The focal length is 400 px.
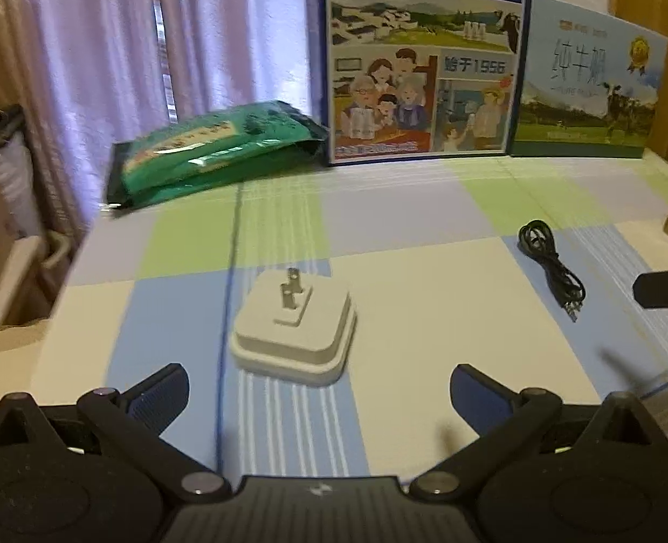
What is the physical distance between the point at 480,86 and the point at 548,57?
0.098 metres

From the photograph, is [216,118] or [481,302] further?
[216,118]

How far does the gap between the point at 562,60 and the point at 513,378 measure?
1.223 ft

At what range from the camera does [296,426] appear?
192mm

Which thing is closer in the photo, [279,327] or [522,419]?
[522,419]

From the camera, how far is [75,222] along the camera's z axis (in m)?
1.233

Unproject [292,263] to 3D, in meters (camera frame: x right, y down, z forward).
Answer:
(-0.030, -0.006, 0.290)

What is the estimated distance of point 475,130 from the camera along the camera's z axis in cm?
40.7

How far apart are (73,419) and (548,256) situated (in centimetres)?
30.6

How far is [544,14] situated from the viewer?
32.3 centimetres

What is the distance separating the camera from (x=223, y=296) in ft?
0.862

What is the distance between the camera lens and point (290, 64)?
1.177 metres

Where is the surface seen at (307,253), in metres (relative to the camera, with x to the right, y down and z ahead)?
(-0.020, -0.013, 0.298)

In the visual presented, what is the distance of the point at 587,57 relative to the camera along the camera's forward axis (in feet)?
1.175

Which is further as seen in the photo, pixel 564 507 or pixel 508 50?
pixel 508 50

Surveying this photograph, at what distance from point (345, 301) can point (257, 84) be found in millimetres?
1178

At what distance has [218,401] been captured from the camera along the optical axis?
20.2cm

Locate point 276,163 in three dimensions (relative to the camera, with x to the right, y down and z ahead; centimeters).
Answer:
(-5.6, -10.7, 38.3)

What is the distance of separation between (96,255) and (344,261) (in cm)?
20.7

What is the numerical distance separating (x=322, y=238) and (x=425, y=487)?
262 mm

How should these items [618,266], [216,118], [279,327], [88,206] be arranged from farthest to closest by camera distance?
[88,206] → [216,118] → [618,266] → [279,327]

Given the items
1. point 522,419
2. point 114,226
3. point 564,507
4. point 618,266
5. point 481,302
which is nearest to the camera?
point 564,507

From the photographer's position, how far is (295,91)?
123.7 centimetres
